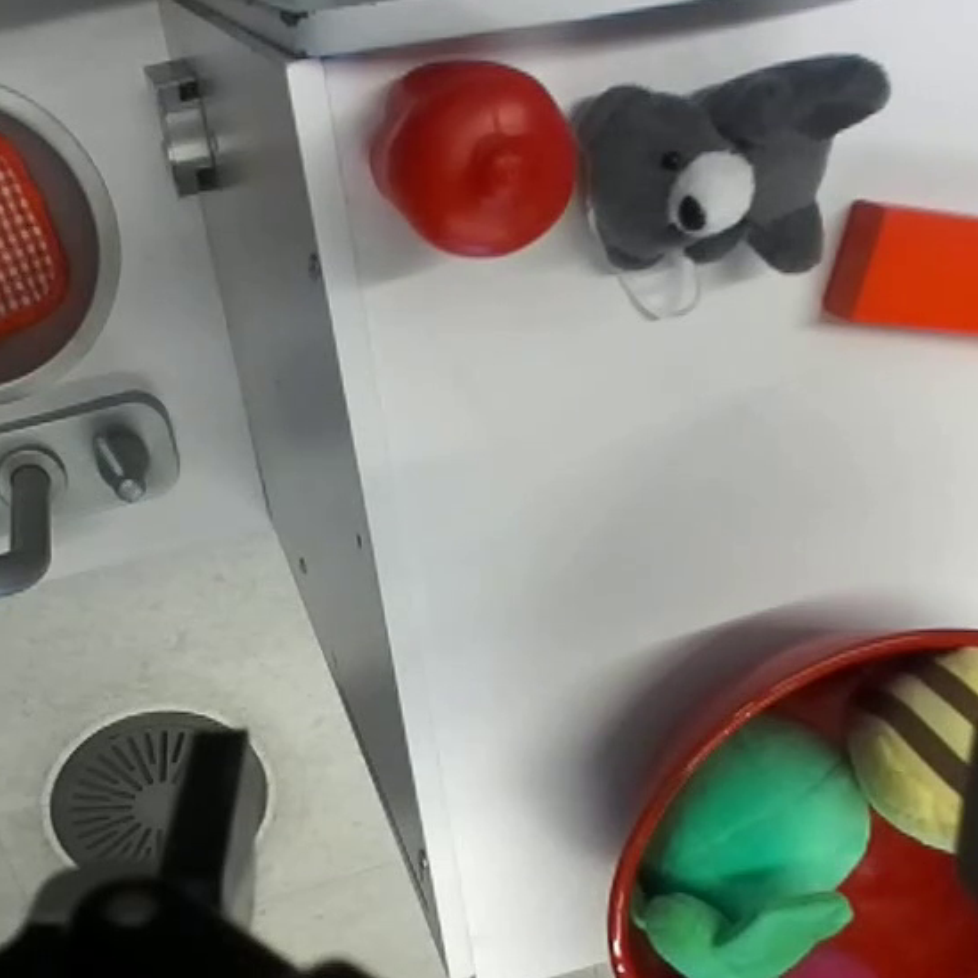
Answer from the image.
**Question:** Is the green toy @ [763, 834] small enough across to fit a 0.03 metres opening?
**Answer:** no

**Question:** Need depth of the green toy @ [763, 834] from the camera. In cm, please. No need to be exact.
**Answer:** The green toy @ [763, 834] has a depth from the camera of 36 centimetres.

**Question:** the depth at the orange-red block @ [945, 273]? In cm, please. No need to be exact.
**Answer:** The orange-red block @ [945, 273] lies at roughly 34 centimetres from the camera.

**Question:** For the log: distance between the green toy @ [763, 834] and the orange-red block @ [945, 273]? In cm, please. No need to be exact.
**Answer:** A straight line from the green toy @ [763, 834] to the orange-red block @ [945, 273] would be 16 centimetres long.

